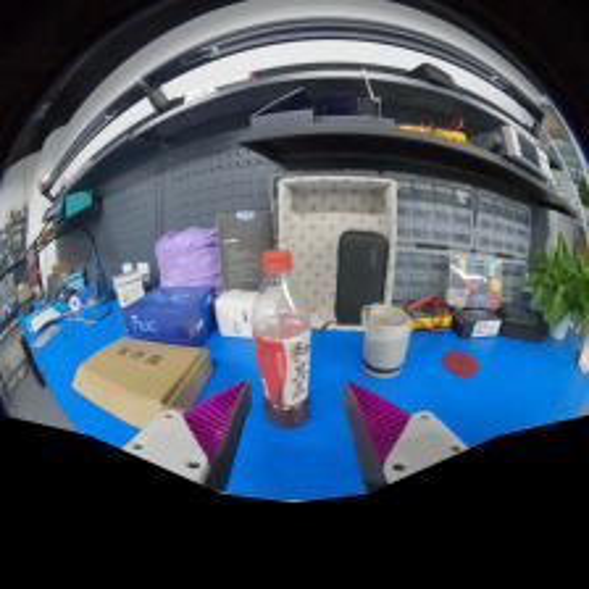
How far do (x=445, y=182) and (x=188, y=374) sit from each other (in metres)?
0.701

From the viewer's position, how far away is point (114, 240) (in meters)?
0.926

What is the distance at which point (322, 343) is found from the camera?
1.608 feet

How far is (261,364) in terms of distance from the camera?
0.823 feet

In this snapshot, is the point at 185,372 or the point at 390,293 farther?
the point at 390,293

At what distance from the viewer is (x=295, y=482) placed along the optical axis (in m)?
0.192

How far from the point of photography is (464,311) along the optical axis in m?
0.464

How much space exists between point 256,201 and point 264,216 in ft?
0.774

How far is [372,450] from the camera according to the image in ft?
0.235

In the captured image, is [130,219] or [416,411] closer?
[416,411]

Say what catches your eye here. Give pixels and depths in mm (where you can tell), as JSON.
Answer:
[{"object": "purple bag", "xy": [188, 259], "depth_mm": 575}, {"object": "cardboard box", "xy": [143, 377], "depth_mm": 266}, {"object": "red disc", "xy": [461, 364], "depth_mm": 357}, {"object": "blue table", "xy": [448, 416], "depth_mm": 250}, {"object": "green plant", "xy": [561, 280]}, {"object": "grey-white cup", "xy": [387, 337], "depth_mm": 339}]

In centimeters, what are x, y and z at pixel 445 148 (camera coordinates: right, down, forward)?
(30.9, -29.9, 31.9)

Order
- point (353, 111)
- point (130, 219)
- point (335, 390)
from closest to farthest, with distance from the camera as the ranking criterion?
point (335, 390), point (353, 111), point (130, 219)

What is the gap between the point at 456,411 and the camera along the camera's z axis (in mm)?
254

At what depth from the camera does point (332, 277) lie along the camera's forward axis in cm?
57.0

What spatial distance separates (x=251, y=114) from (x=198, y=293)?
2.076ft

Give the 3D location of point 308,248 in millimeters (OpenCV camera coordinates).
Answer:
(32, -110, 558)

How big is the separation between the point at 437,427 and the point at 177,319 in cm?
46.0
